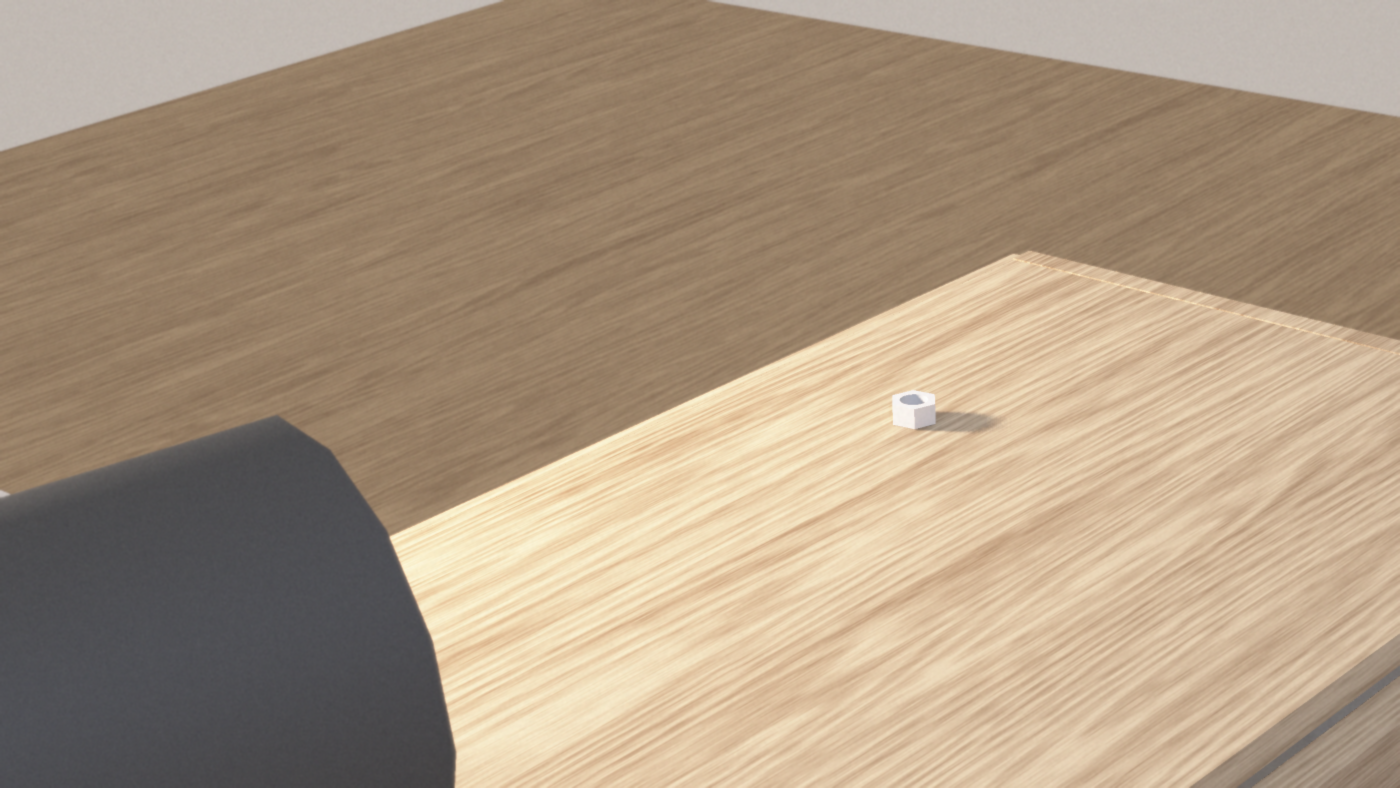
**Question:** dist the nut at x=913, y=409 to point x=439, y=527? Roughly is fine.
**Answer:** The Euclidean distance from the nut at x=913, y=409 to point x=439, y=527 measures 15 cm.

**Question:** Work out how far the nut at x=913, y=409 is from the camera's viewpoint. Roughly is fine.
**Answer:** Measured from the camera, the nut at x=913, y=409 is 77 cm away.

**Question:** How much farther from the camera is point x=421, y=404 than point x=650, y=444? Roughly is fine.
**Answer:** The depth offset of point x=421, y=404 relative to point x=650, y=444 is 345 cm.

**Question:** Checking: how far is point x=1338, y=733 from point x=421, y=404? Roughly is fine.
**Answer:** In the real scene, point x=1338, y=733 and point x=421, y=404 are separated by 366 cm, point to point.

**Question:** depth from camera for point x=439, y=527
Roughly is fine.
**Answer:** Along the camera's viewing axis, point x=439, y=527 is 72 cm out.

